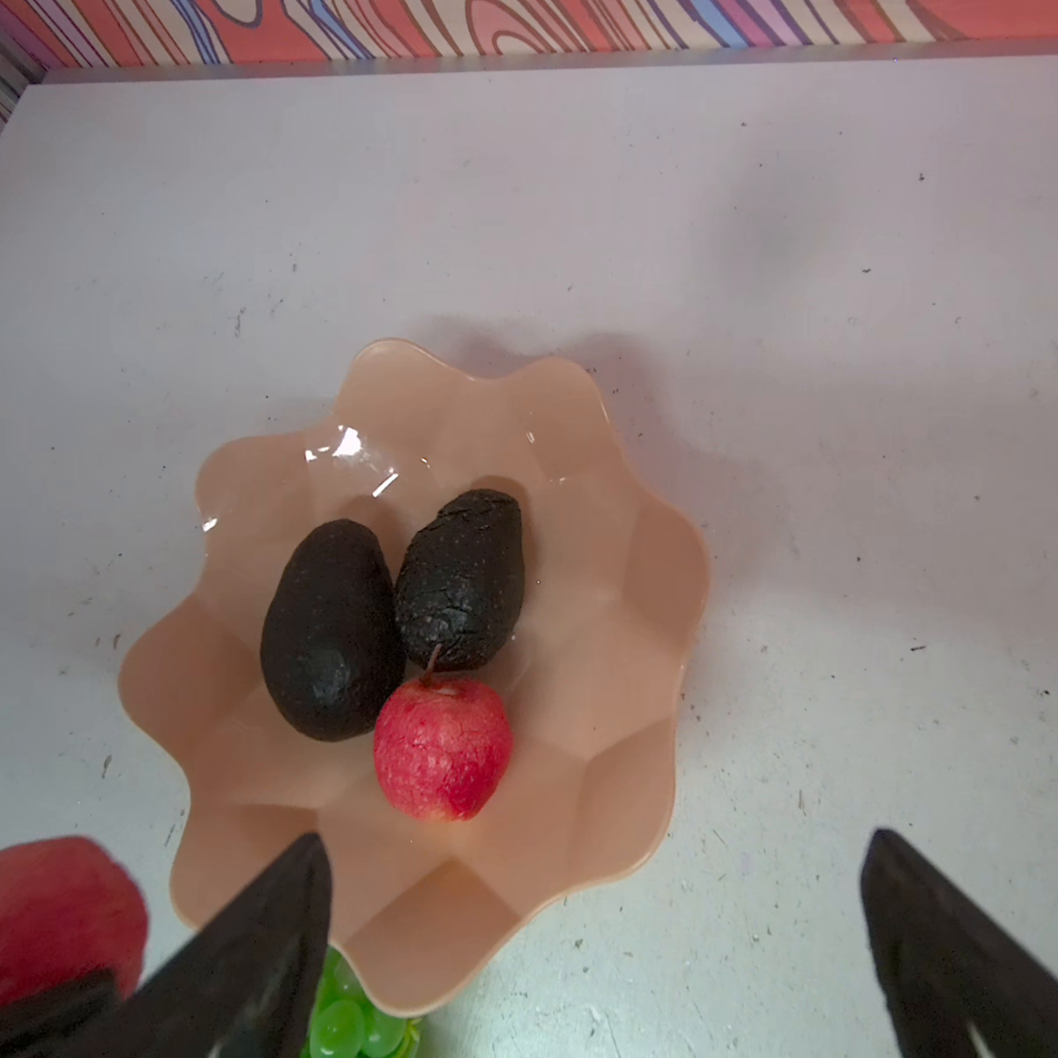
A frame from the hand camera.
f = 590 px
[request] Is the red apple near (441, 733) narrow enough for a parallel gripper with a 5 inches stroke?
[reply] Yes.
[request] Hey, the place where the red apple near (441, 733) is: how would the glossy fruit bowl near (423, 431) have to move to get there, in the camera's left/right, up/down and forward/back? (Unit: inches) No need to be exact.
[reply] 1 inch right, 5 inches down and 3 inches back.
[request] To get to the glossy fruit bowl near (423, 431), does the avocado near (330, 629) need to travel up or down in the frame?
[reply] Up.
